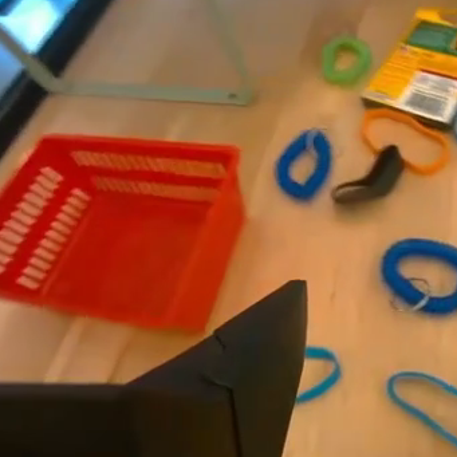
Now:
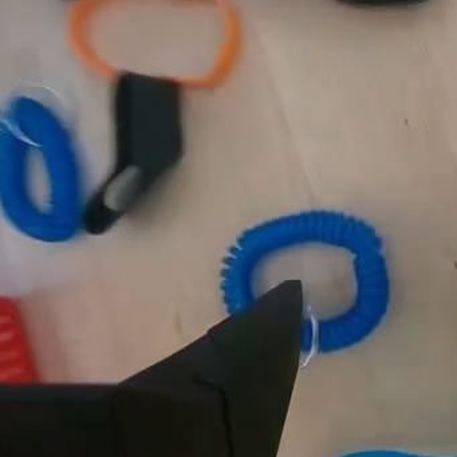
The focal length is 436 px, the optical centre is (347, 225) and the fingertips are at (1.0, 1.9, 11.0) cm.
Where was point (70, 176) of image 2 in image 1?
[322, 173]
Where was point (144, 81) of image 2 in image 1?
[398, 153]
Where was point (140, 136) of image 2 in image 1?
[385, 172]
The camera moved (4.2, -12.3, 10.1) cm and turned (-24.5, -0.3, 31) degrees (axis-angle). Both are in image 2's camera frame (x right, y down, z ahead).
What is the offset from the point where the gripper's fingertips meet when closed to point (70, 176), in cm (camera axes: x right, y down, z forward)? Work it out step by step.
Match in image 1: (322, 173)
Lens distortion: small
Corrected for the turn = (322, 173) rotated by (24.5, 0.3, -31) degrees = (239, -5)
Disparity in y = -5 - 176 = -181 px
Pixels from centre = -5 - 225 = -230 px
Depth = (focal length * move down - pixels from centre * move ahead) / disparity = (436 * (-12.3) - (-230) * 10.1) / (-181) = (-5362.8 - (-2323)) / (-181) = -3039.8 / (-181) = 16.8 cm
Right of the camera = (x - centre x) * depth / focal length = (70 - 347) * 16.8 / 436 = -10.7 cm
Down from the camera = (y - centre y) * depth / focal length = (176 - 225) * 16.8 / 436 = -1.9 cm
Offset = (right, down, depth) - fingertips = (-10.7, -1.9, 16.8) - (1.0, 1.9, 11.0) = (-11.7, -3.8, 5.8) cm
Between the fingers? no
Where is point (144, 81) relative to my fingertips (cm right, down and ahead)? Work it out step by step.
Match in image 1: (398, 153)
Lens distortion: small
Corrected for the turn = (398, 153) rotated by (24.5, 0.3, -31) degrees = (301, -79)
Disparity in y = -79 - 81 = -160 px
Pixels from centre = -79 - 225 = -304 px
Depth = (focal length * move down - pixels from centre * move ahead) / disparity = (436 * (-12.3) - (-304) * 10.1) / (-160) = (-5362.8 - (-3070.4)) / (-160) = -2292.4 / (-160) = 14.3 cm
Right of the camera = (x - centre x) * depth / focal length = (144 - 347) * 14.3 / 436 = -6.7 cm
Down from the camera = (y - centre y) * depth / focal length = (81 - 225) * 14.3 / 436 = -4.7 cm
Offset = (right, down, depth) - fingertips = (-6.7, -4.7, 14.3) - (1.0, 1.9, 11.0) = (-7.7, -6.6, 3.3) cm
Between the fingers? no
